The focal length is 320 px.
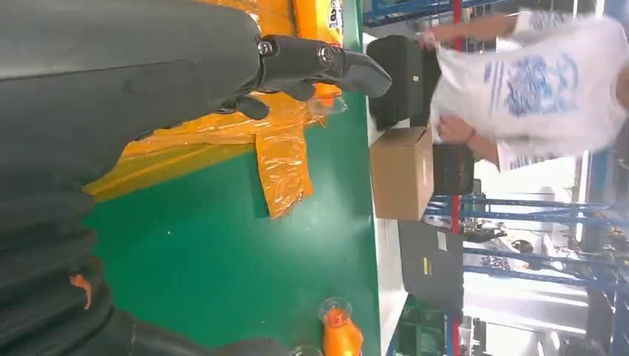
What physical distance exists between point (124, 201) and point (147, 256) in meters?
0.057

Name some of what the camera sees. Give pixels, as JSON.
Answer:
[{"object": "white shirt", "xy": [534, 81]}]

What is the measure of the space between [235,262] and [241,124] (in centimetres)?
16.7

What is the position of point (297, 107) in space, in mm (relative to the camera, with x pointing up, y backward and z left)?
(111, -493, 32)

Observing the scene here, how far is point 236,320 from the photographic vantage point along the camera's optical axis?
0.388 meters

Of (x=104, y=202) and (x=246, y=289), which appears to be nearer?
(x=104, y=202)

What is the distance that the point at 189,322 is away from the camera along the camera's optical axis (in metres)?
0.328

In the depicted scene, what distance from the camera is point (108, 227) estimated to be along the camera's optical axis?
0.259 meters

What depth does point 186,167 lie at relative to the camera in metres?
0.324

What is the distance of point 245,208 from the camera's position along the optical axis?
1.323 ft

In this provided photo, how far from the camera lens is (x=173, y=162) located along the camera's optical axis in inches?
12.22

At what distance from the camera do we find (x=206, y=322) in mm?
347

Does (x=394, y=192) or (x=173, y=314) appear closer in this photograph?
(x=173, y=314)

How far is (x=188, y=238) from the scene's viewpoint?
0.329m

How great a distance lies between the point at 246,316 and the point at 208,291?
80 millimetres

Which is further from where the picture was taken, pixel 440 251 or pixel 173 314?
pixel 440 251

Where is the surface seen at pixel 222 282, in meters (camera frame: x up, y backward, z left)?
(-0.120, -0.369, 0.112)

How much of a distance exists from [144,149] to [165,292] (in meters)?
0.138
